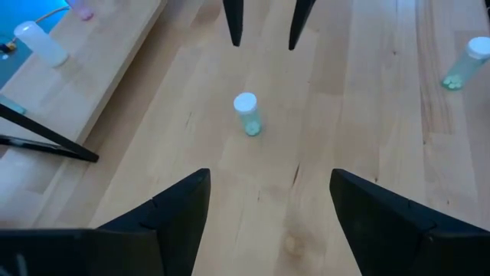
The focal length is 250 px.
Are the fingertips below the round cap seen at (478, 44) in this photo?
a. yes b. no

a

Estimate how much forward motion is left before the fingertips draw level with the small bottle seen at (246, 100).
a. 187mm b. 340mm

a

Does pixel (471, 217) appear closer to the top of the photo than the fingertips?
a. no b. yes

a

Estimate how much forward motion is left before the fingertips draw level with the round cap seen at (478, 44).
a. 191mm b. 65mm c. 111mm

a

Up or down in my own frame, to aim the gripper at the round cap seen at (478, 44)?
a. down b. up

b

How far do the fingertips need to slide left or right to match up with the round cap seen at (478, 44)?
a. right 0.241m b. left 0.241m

a

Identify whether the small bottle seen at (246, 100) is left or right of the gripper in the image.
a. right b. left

b

